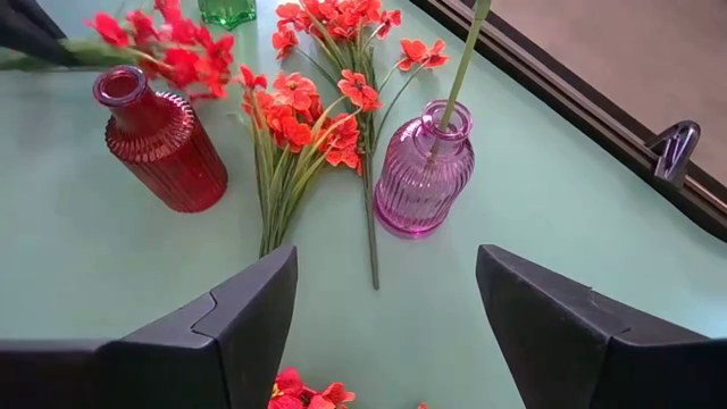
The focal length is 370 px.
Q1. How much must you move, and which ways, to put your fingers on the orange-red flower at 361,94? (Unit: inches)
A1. left 0.4 inches, up 1.2 inches, forward 9.5 inches

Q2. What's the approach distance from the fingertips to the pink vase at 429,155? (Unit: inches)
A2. about 5.4 inches

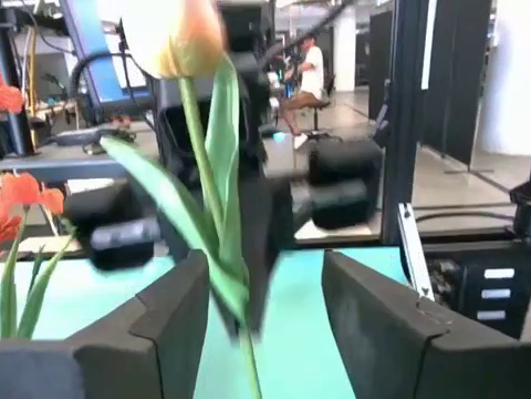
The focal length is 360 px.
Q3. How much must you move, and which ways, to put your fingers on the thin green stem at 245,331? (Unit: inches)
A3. left 0.2 inches, down 1.9 inches, forward 1.0 inches

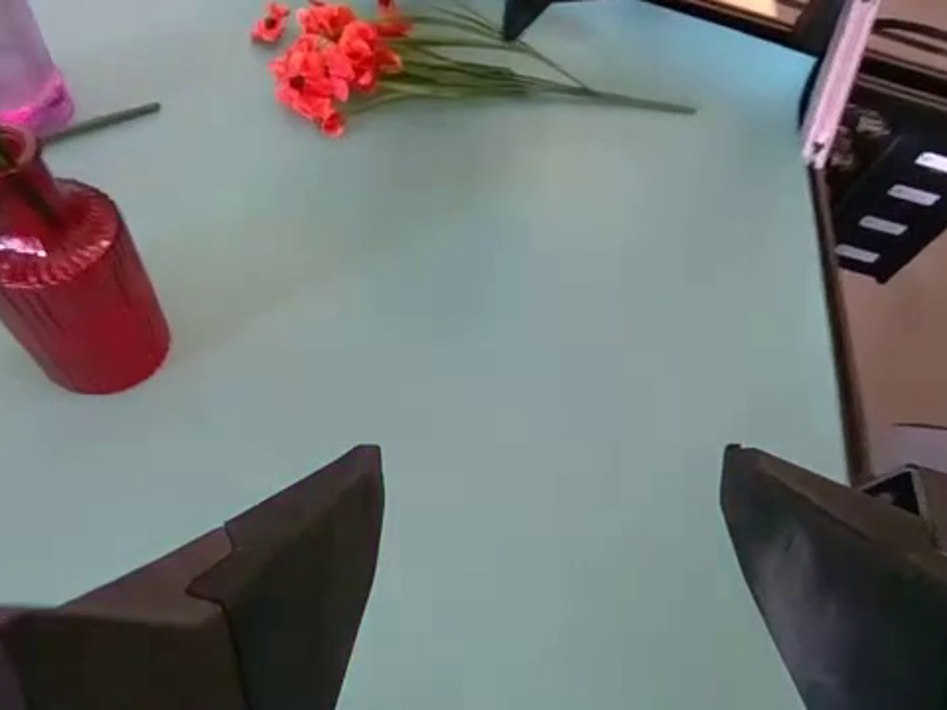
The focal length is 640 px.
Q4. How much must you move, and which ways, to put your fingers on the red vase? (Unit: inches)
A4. left 7.1 inches, up 0.4 inches, forward 5.5 inches

